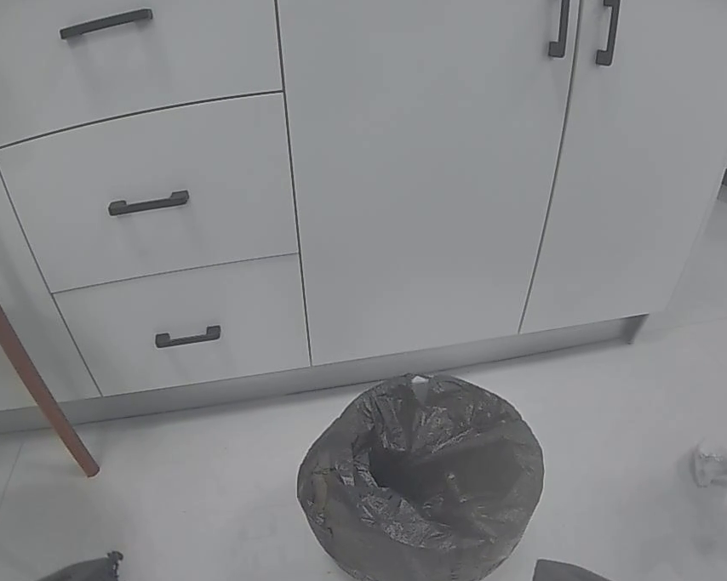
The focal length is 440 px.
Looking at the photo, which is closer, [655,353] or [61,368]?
[61,368]

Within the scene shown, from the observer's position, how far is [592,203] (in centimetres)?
69.9

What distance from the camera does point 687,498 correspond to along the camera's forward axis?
2.059 ft

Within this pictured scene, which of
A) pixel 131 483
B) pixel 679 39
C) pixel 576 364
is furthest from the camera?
pixel 576 364

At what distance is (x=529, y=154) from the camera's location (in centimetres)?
62.7

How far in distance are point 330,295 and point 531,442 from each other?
0.37m

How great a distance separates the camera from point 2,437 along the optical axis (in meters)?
0.71

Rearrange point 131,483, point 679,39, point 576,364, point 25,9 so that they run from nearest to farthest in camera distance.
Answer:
1. point 25,9
2. point 679,39
3. point 131,483
4. point 576,364

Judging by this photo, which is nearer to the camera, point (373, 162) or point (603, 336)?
point (373, 162)

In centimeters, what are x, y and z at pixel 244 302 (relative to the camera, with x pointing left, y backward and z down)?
(17.8, -65.2, 1.6)

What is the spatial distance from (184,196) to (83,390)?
413mm

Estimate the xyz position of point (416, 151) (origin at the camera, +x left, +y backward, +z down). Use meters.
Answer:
(-0.072, -0.589, -0.186)

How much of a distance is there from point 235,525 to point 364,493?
1.075 feet

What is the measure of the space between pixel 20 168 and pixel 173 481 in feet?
1.78

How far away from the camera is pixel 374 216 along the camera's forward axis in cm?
62.8

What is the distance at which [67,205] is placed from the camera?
504 millimetres

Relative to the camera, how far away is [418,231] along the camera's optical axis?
0.66 metres

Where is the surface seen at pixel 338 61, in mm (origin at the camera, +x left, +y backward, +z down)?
(26, -505, -274)

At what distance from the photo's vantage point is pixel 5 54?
0.39 metres

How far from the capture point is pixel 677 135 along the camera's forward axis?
0.65m

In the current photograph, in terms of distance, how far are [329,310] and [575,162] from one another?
44.9 cm

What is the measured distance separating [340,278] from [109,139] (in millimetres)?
371

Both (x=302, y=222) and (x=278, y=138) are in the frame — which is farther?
(x=302, y=222)
